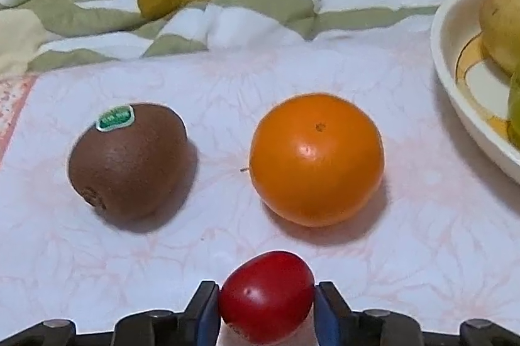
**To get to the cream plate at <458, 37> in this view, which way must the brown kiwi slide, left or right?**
Right

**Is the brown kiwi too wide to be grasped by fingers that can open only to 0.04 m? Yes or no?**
Yes

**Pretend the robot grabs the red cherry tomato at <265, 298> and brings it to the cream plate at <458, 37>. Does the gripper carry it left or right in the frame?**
Right

